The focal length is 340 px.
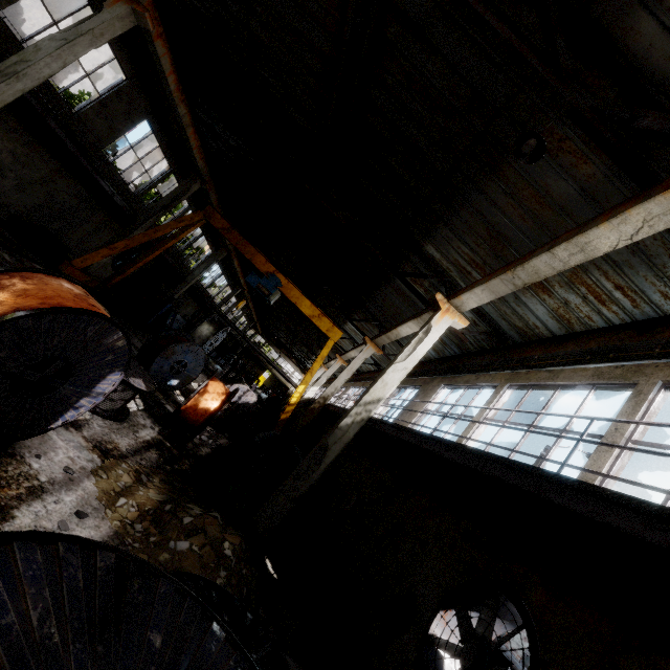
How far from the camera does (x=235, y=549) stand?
5449mm

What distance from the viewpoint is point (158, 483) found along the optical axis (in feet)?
21.5

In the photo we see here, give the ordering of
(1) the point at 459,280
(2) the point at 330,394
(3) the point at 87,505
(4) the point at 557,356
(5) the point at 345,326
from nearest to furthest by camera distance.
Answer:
1. (3) the point at 87,505
2. (4) the point at 557,356
3. (1) the point at 459,280
4. (2) the point at 330,394
5. (5) the point at 345,326

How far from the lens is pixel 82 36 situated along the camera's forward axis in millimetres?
8867

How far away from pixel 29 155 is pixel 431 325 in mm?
16418

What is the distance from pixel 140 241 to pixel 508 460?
16800mm

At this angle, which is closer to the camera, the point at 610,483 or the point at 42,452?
the point at 42,452

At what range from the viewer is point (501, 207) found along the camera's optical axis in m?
8.07

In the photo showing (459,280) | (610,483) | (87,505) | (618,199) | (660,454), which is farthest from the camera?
(459,280)

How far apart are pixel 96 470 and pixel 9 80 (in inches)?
397

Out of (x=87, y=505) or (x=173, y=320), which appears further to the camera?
(x=173, y=320)

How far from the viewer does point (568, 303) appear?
866 centimetres

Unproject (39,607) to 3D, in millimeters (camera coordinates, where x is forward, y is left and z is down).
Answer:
(1225, 1081, 997)

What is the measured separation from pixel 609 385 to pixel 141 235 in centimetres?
1759

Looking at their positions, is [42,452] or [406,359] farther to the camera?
[406,359]

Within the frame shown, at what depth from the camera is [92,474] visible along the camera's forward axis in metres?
5.21

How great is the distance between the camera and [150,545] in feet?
15.9

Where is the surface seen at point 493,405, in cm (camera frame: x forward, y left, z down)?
(979, -463, 206)

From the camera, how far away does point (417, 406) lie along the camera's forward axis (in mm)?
14312

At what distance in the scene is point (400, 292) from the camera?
15.0m

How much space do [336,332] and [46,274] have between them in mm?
13314

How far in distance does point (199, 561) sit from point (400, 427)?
4022 millimetres

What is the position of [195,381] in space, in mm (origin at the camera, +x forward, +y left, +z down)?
(18625, 7770, 2590)
